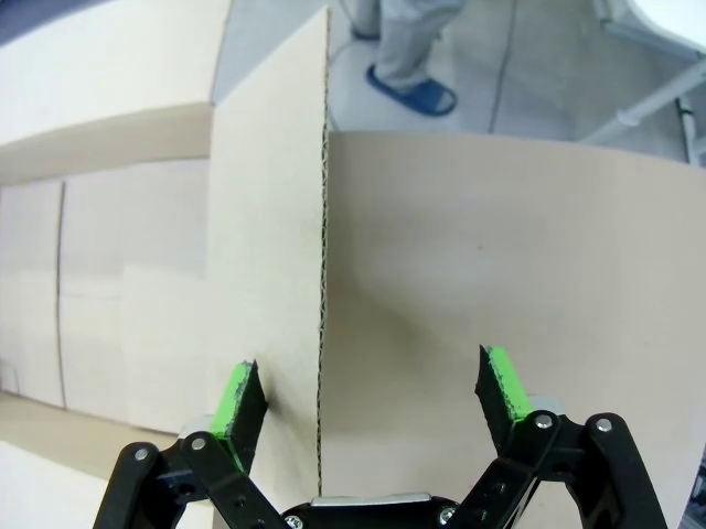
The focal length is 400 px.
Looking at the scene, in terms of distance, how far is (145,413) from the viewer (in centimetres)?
32.2

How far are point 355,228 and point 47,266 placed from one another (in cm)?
32.3

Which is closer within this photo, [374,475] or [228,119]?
[228,119]

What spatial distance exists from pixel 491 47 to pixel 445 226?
120.1 cm

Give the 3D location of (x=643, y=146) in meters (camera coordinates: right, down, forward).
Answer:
(1.035, -0.456, 1.122)

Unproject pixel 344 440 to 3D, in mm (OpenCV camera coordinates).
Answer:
(-8, 139, 317)

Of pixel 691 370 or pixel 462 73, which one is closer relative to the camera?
pixel 691 370

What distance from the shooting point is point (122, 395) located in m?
0.329

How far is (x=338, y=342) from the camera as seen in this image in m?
0.319

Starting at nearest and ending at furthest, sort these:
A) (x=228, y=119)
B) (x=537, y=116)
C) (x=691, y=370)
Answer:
(x=228, y=119)
(x=691, y=370)
(x=537, y=116)

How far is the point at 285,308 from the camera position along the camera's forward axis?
5.58 inches

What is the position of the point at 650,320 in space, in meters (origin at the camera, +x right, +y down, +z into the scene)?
(0.276, 0.043, 0.302)

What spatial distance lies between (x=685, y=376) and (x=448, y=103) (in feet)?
3.590

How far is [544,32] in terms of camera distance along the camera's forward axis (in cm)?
116.3

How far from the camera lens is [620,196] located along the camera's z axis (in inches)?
12.05

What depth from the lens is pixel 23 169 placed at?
0.976 ft

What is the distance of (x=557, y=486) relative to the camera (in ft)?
0.992

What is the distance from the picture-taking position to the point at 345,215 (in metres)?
0.319

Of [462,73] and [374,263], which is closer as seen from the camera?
[374,263]

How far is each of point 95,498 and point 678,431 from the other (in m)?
0.537

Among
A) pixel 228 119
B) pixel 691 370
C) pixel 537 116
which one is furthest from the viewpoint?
pixel 537 116

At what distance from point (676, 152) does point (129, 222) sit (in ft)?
5.482

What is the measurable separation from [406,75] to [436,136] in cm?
94.4
